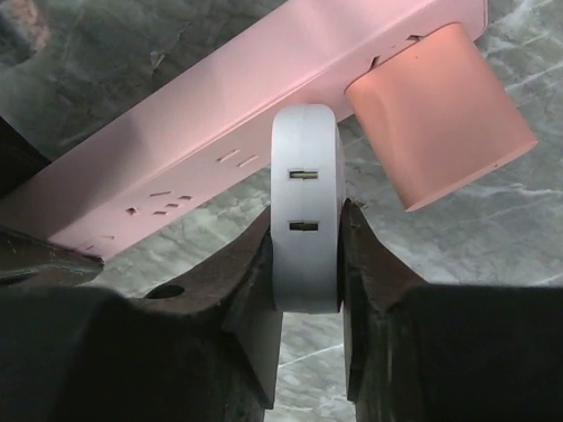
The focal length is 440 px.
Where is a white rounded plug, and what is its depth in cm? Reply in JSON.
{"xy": [307, 158], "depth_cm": 11.3}
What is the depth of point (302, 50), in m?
0.125
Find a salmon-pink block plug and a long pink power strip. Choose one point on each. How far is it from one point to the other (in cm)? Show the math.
Salmon-pink block plug: pixel (438, 130), depth ≈ 12.2 cm
Long pink power strip: pixel (219, 112), depth ≈ 13.2 cm
Gap in the image plane ≈ 6.3 cm
Depth gap = 13.2 - 12.2 = 1.0 cm
Distance = √(gap in the image plane² + depth gap²) = √(6.3² + 1.0²) = 6.4 cm
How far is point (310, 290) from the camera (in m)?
0.114
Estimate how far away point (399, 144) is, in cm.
12.5
